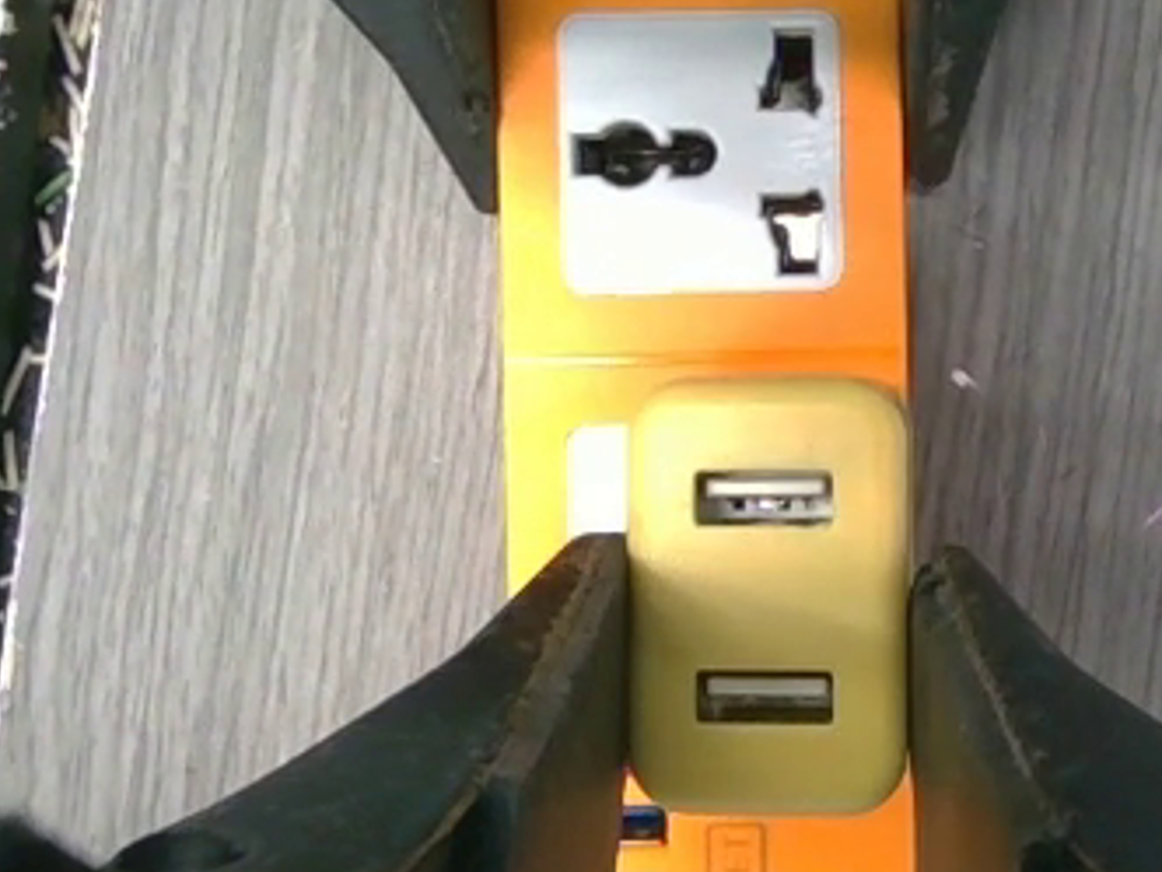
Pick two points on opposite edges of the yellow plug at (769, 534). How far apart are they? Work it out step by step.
Actual size ≈ 3.9 cm
Opposite edges: (769, 379), (769, 810)
Size in pixels = 810 - 379 = 431 px
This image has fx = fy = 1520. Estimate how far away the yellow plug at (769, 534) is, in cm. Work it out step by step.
Depth = focal length × actual size / size in pixels = 1520 × 3.9 / 431 = 13.8 cm
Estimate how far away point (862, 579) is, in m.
0.137
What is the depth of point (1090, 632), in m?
0.213
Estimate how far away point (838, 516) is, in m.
0.138
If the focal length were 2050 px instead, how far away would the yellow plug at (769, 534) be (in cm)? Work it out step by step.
Depth = focal length × actual size / size in pixels = 2050 × 3.9 / 431 = 18.5 cm
